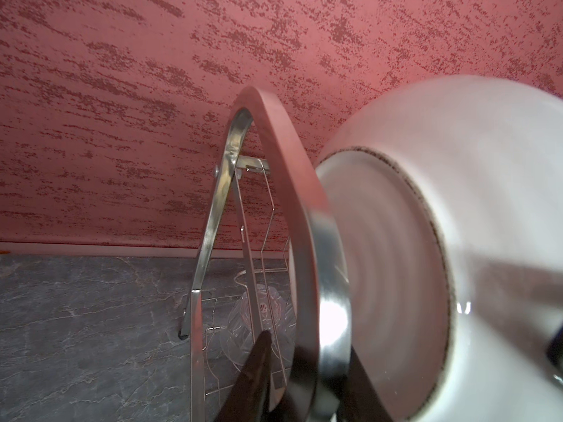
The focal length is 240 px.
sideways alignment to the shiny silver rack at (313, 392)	0.3 centimetres right
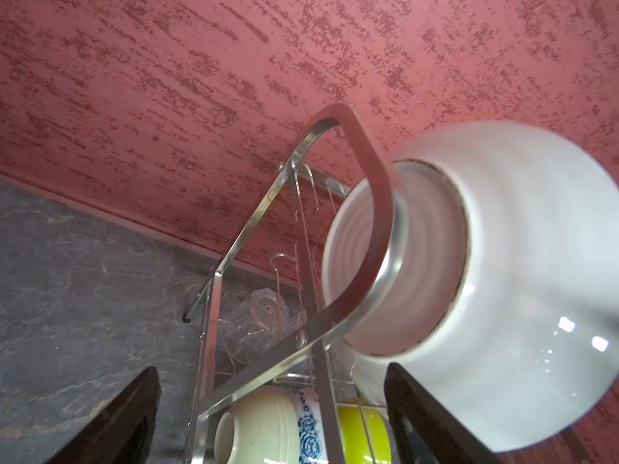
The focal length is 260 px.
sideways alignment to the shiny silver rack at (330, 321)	3.2 centimetres right
